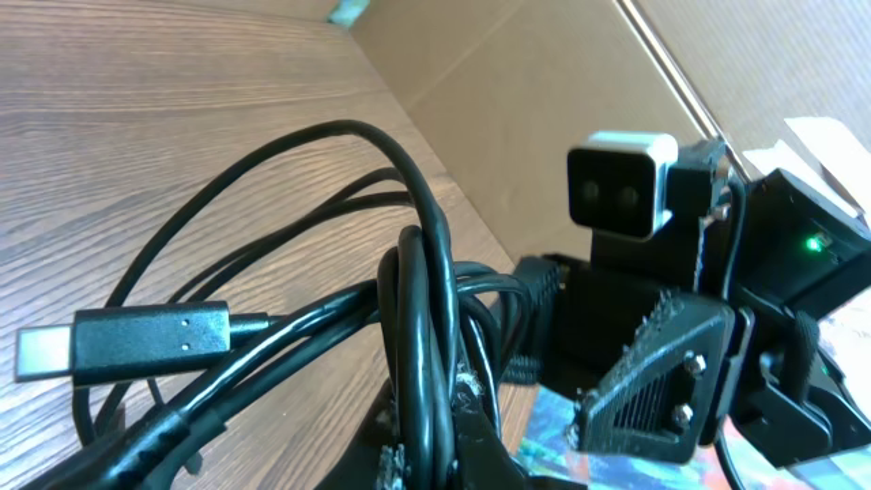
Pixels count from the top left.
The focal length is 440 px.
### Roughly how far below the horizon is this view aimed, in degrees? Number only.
33

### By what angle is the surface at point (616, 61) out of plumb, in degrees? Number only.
1

